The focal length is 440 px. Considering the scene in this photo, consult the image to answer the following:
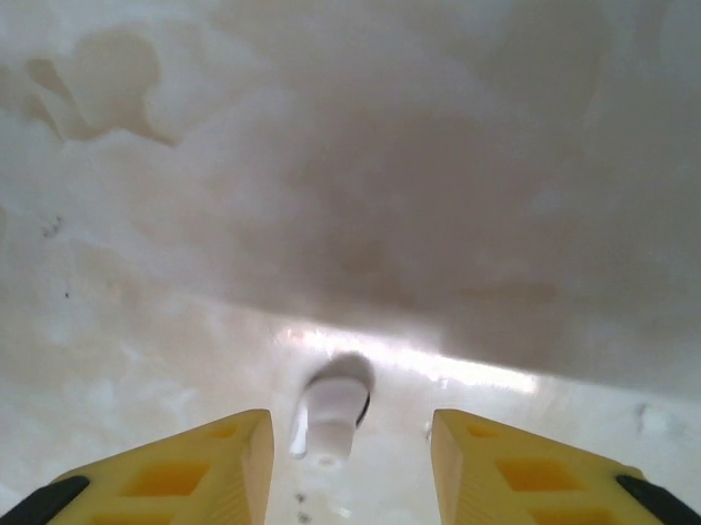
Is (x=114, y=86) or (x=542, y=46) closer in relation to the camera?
(x=542, y=46)

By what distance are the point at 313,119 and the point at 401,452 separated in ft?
0.303

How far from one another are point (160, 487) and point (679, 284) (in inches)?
4.30

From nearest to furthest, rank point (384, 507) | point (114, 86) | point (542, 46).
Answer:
point (542, 46) → point (114, 86) → point (384, 507)

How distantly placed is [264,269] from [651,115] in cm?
9.2

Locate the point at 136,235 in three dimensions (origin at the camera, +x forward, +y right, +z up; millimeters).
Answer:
(121, -60, 7)

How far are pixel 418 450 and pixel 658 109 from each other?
99 millimetres

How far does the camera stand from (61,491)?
60 millimetres

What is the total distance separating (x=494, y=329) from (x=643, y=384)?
3.6 centimetres

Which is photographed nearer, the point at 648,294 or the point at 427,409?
the point at 648,294

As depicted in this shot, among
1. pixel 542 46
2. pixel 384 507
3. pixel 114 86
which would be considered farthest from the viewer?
pixel 384 507

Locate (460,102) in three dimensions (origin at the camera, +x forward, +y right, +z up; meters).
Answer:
(0.092, 0.023, 0.034)

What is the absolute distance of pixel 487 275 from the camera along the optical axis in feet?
0.335

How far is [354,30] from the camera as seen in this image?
0.304 feet

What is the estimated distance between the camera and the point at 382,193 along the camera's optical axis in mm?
102

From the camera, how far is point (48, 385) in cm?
14.8

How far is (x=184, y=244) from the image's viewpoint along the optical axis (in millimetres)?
118

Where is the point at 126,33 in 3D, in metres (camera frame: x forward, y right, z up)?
(0.104, -0.054, 0.055)

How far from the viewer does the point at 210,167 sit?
0.110 m

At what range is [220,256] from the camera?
11.7 cm

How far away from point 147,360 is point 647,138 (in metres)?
0.142

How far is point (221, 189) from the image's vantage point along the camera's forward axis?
0.111 meters

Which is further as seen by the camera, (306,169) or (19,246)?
(19,246)
